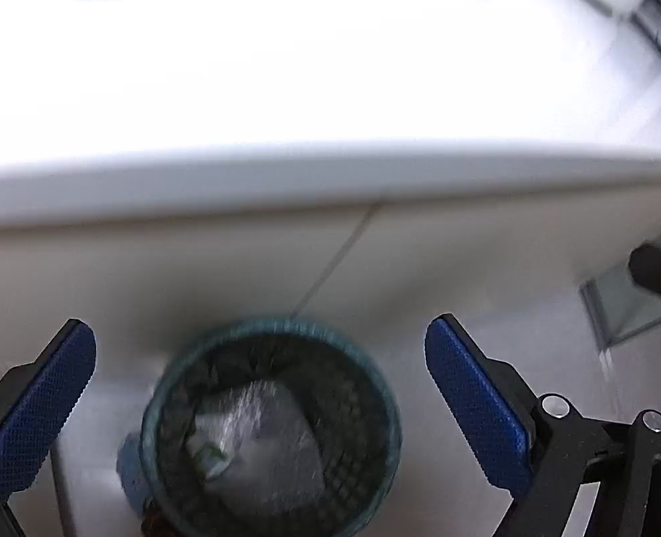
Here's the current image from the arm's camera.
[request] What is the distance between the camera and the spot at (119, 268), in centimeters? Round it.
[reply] 25 cm
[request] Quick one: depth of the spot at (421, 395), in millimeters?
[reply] 1034 mm
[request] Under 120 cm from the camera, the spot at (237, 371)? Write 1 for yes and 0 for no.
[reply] 1
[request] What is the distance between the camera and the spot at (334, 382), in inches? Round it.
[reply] 21 in
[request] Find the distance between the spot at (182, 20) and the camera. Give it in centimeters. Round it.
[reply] 16 cm
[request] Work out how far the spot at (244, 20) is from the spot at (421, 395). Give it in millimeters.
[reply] 1016 mm
